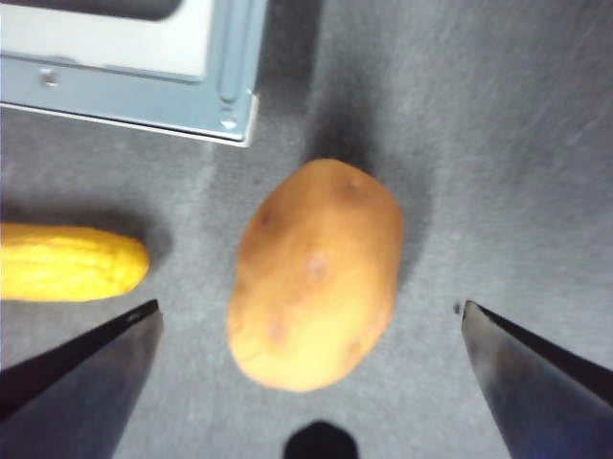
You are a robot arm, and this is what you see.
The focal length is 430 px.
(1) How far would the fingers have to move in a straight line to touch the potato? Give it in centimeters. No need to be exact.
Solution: 2 centimeters
